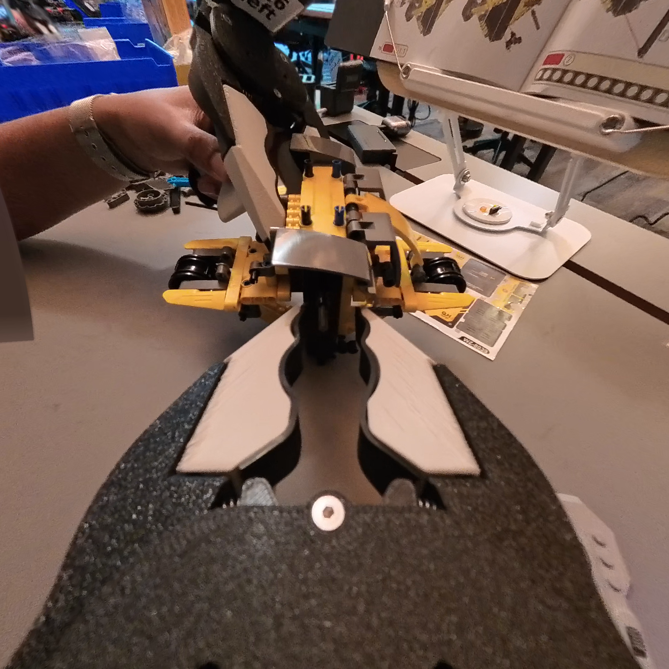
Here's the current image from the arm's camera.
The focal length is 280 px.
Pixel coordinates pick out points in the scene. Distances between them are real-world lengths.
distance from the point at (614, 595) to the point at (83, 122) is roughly 42.3cm
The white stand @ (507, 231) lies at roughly 35.5cm from the camera.
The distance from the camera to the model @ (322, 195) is 15.5cm.
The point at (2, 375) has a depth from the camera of 21.3cm.
